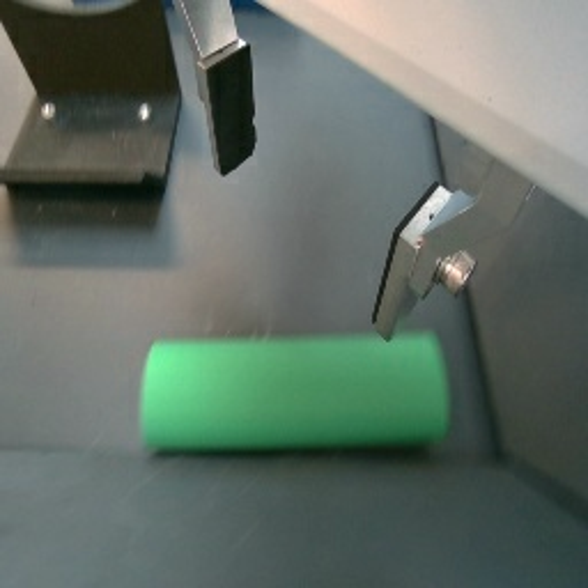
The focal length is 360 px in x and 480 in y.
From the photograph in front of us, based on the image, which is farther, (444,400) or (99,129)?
(99,129)

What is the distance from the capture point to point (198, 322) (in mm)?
223

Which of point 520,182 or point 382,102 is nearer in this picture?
point 520,182

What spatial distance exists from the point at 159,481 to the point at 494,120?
165 mm

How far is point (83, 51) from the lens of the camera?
0.891 ft

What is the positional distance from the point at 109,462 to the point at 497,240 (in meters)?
0.238

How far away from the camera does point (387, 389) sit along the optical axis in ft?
0.583

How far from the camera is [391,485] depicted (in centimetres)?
16.8

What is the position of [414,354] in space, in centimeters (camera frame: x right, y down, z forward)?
(6.6, 2.4, 18.5)

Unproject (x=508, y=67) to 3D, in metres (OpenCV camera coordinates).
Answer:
(0.039, -0.030, 0.062)

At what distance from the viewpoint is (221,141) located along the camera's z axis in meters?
0.156

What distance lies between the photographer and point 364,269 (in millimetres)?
239

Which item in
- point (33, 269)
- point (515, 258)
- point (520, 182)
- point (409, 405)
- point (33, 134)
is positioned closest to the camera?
point (520, 182)

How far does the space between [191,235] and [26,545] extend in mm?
155

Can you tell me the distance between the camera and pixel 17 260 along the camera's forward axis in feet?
0.784

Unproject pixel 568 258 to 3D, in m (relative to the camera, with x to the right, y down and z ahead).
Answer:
(0.147, -0.014, 0.186)

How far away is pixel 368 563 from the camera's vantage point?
13.5 cm

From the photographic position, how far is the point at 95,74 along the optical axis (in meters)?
0.285

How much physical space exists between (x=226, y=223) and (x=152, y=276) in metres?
0.056

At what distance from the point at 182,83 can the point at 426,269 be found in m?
0.276

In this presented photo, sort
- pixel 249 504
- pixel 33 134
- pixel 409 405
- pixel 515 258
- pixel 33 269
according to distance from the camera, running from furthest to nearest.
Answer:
pixel 33 134, pixel 33 269, pixel 515 258, pixel 409 405, pixel 249 504

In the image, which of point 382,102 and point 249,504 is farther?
point 382,102

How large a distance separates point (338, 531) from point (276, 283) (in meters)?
0.121
